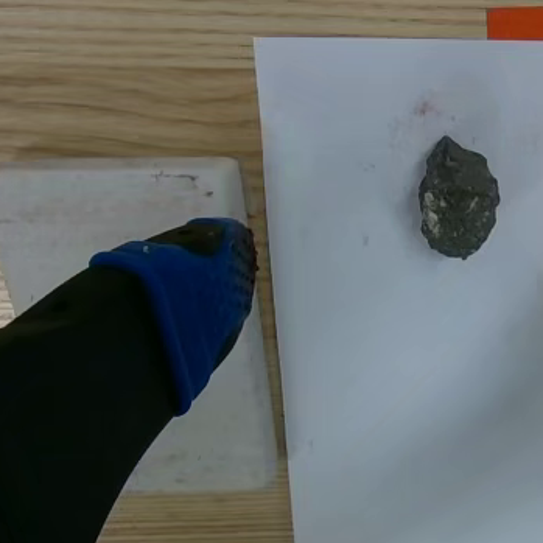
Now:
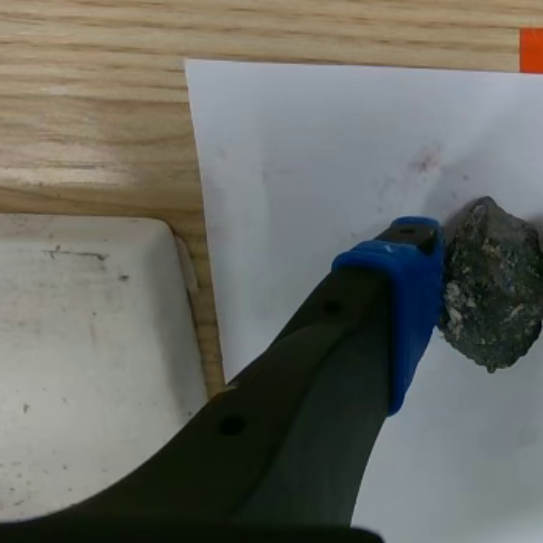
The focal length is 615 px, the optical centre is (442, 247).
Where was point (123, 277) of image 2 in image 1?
[209, 193]
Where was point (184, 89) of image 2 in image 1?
[252, 59]
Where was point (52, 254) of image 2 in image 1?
[157, 177]
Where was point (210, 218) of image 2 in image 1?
[266, 156]
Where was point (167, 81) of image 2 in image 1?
[240, 54]
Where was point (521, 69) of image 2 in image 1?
[489, 37]
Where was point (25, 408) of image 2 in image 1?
hidden
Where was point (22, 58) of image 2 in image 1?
[137, 40]
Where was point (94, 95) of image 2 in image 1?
[186, 66]
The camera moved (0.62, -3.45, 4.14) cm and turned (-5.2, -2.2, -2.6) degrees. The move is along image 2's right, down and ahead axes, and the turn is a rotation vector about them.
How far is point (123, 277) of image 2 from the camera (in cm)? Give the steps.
In image 1: (209, 193)
Lens distortion: small
With the camera's turn undone = (209, 193) rotated by (5.2, 2.2, 2.6) degrees = (237, 127)
Parallax in y = 127 - 277 = -150 px
Pixels from centre = 127 - 247 = -120 px
Depth = (focal length * move down - pixels from centre * move ahead) / parallax = (615 * (-3.45) - (-120) * 4.14) / (-150) = (-2121.75 - (-496.8)) / (-150) = -1624.95 / (-150) = 10.8 cm
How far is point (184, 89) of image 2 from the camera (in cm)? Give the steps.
In image 1: (252, 59)
Lens distortion: small
With the camera's turn undone = (252, 59) rotated by (5.2, 2.2, 2.6) degrees = (282, -10)
Parallax in y = -10 - 89 = -99 px
Pixels from centre = -10 - 247 = -257 px
Depth = (focal length * move down - pixels from centre * move ahead) / parallax = (615 * (-3.45) - (-257) * 4.14) / (-99) = (-2121.75 - (-1063.98)) / (-99) = -1057.77 / (-99) = 10.7 cm
